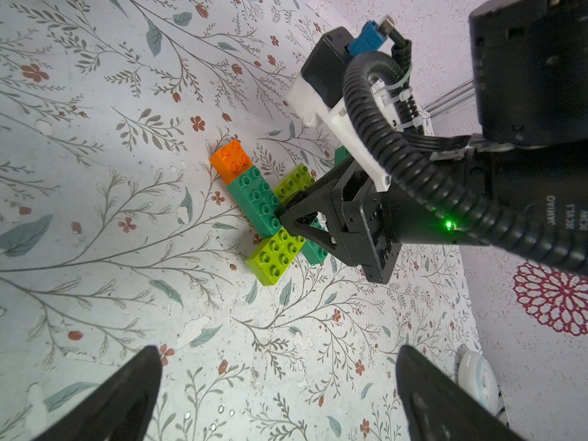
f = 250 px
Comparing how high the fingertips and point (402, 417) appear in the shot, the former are higher.
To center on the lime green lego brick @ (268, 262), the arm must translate left.
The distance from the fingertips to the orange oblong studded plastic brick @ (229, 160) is 20 cm.
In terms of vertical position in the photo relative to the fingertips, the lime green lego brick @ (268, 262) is further up.
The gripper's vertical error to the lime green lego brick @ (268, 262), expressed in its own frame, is 5 cm down.
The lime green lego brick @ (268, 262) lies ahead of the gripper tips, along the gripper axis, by 12 cm.
